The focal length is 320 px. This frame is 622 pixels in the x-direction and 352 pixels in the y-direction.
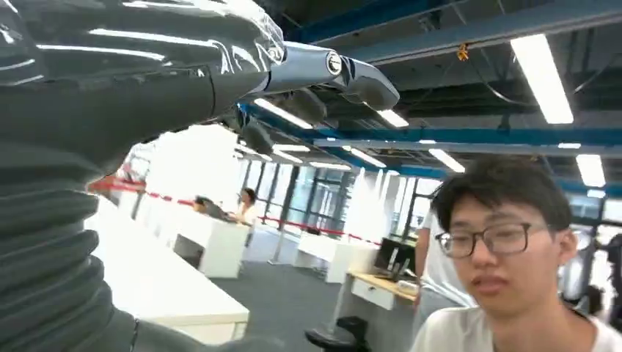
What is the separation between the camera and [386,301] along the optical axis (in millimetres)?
2336

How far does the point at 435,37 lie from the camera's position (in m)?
2.150

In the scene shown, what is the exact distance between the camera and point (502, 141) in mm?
3442

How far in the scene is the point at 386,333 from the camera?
95.48 inches
